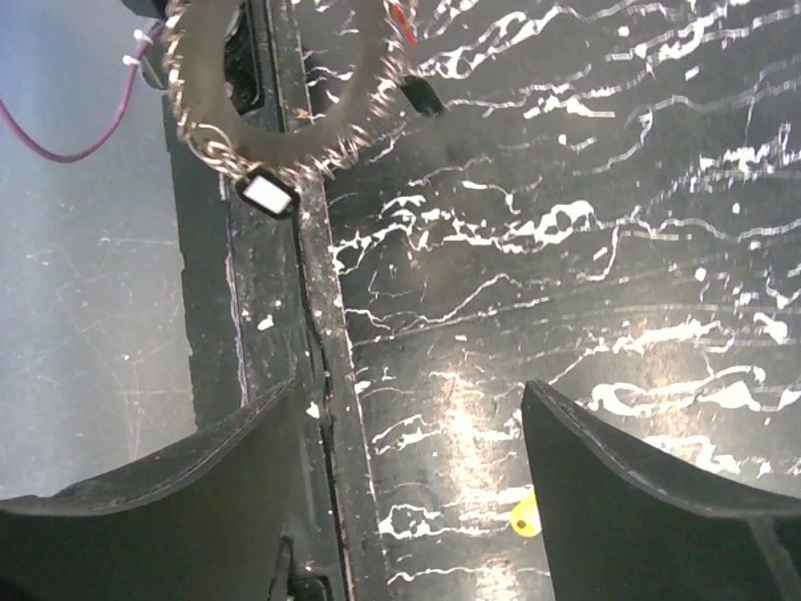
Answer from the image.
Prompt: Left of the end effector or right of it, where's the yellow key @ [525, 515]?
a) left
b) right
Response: b

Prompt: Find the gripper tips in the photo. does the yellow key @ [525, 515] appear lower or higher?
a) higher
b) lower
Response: b

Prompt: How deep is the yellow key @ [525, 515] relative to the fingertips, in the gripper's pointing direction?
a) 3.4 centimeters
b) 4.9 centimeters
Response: b

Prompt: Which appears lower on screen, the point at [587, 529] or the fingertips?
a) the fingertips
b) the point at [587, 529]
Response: b

